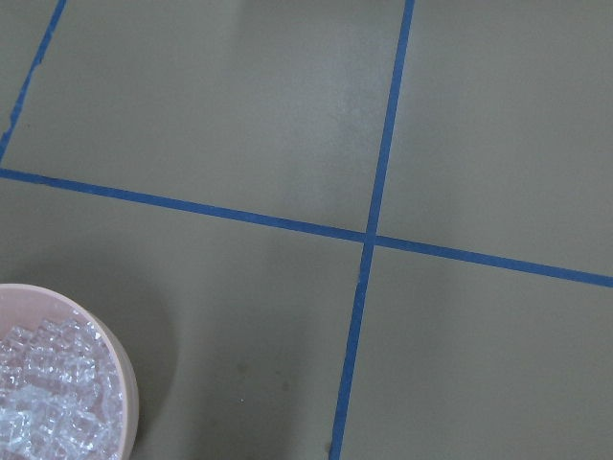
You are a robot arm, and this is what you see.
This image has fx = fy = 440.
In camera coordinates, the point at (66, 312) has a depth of 15 inches.
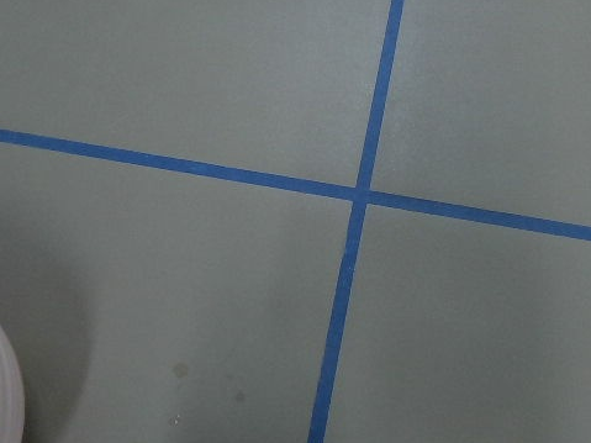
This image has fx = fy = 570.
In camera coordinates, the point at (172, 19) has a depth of 18 inches.
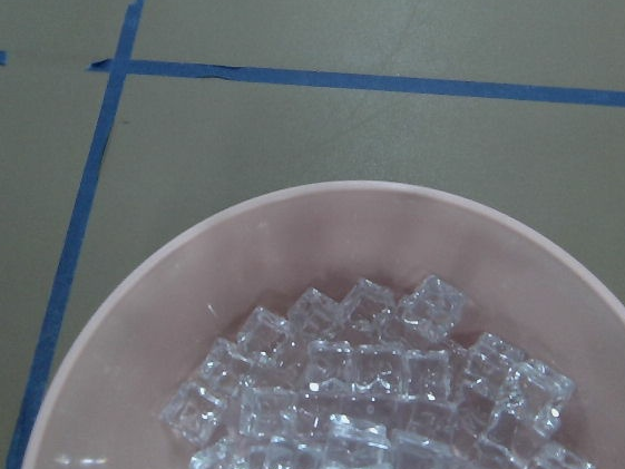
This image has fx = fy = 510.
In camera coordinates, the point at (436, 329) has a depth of 8 inches.
